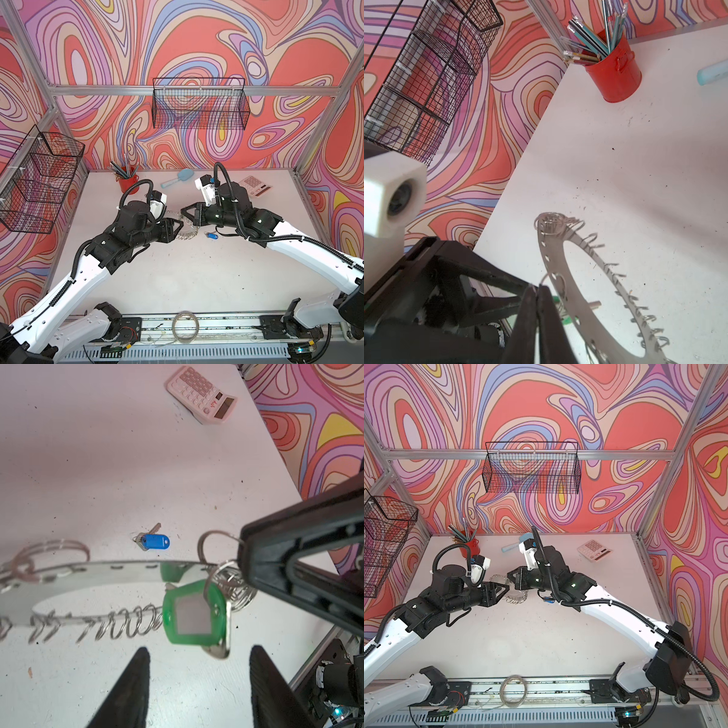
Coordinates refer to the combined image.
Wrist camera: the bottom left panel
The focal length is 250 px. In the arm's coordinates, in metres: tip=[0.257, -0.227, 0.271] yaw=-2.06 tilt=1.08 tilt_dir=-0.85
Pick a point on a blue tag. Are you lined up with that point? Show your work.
Blue tag: pixel (154, 542)
Spot straight below the gripper: (69, 668)
Offset right in the picture ~ 0.084 m
Offset up in the picture ~ 0.159 m
Picture right, in the arm's axes = (cos(yaw), sin(yaw)) = (cos(-2.06), sin(-2.06)) = (-0.470, -0.883)
Picture up, in the arm's axes = (-sin(yaw), cos(yaw)) = (0.883, -0.470)
Move = offset right * picture right + offset up * picture up = 0.084 * (-0.470, -0.883) + 0.159 * (0.883, -0.470) = (0.101, -0.149) m
New position = tip + move = (0.257, -0.227) + (0.101, -0.149) = (0.358, -0.376) m
Length of the move = sqrt(0.101**2 + (-0.149)**2) = 0.180 m
Lined up (within 0.02 m)? 0.180 >= 0.02, so no
